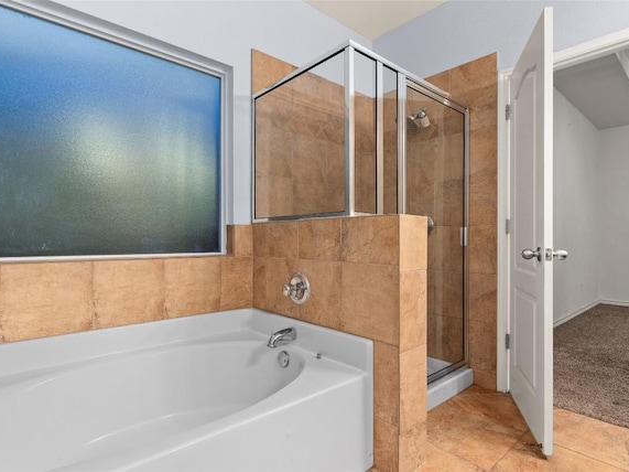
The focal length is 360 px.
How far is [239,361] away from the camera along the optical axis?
6.10ft

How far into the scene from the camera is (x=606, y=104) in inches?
168

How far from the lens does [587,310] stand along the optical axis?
4.67 metres

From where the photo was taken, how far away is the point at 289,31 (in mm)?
2458

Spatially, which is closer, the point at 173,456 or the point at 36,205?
the point at 173,456

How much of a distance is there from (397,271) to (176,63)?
1693 millimetres

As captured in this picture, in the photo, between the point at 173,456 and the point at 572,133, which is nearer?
the point at 173,456

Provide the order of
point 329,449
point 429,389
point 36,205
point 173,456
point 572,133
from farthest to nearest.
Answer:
point 572,133
point 429,389
point 36,205
point 329,449
point 173,456

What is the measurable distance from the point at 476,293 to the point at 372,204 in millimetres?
1137

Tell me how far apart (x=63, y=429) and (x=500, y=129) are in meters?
2.64

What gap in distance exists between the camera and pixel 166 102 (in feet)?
6.70

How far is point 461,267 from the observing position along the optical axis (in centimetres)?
238

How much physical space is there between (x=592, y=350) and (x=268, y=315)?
9.32ft

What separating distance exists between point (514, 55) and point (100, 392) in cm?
281

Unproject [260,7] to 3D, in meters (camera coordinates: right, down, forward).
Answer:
(-0.34, -1.43, 2.29)

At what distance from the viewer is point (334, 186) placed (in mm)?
1787

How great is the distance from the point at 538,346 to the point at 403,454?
2.68 feet

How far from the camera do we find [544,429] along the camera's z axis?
1.55 meters

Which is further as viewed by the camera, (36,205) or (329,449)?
(36,205)

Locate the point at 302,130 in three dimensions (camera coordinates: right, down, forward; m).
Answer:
(-0.07, -0.61, 2.12)

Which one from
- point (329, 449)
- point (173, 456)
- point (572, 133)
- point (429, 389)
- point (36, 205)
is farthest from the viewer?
point (572, 133)

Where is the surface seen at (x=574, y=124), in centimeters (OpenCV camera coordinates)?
(320, -137, 444)

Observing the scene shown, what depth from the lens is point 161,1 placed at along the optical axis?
74.6 inches
